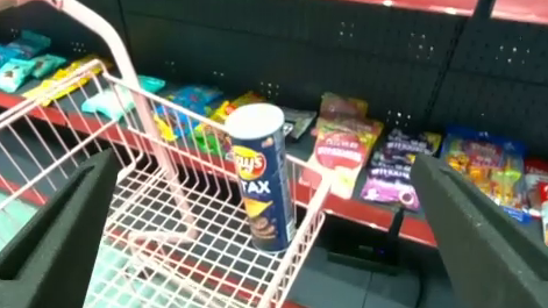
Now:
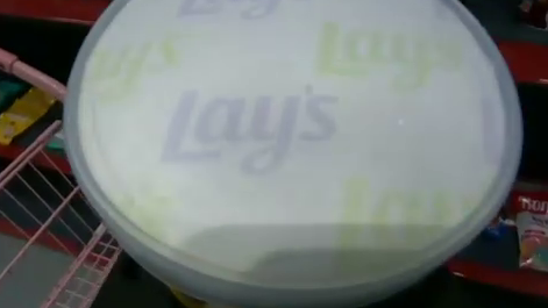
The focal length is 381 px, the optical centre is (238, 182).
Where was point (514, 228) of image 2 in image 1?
[539, 217]
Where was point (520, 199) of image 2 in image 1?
[546, 189]
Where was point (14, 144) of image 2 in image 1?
[51, 106]
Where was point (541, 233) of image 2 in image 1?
out of view
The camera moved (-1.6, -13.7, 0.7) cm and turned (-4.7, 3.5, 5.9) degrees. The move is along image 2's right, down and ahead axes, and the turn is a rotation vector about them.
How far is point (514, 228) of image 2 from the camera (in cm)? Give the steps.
In image 1: (539, 217)
Lens distortion: small
With the camera's turn undone = (539, 217) rotated by (4.7, -3.5, -5.9) degrees = (503, 156)
Parallax in y = 156 - 228 = -72 px
Pixels from centre = 156 - 182 = -26 px
Depth = (focal length * move down - pixels from centre * move ahead) / parallax = (381 * (-13.7) - (-26) * 0.7) / (-72) = (-5219.7 - (-18.2)) / (-72) = -5201.5 / (-72) = 72.2 cm
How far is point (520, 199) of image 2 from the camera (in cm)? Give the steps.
In image 1: (546, 189)
Lens distortion: small
With the camera's turn undone = (546, 189) rotated by (4.7, -3.5, -5.9) degrees = (508, 129)
Parallax in y = 129 - 199 = -70 px
Pixels from centre = 129 - 182 = -53 px
Depth = (focal length * move down - pixels from centre * move ahead) / parallax = (381 * (-13.7) - (-53) * 0.7) / (-70) = (-5219.7 - (-37.1)) / (-70) = -5182.6 / (-70) = 74.0 cm
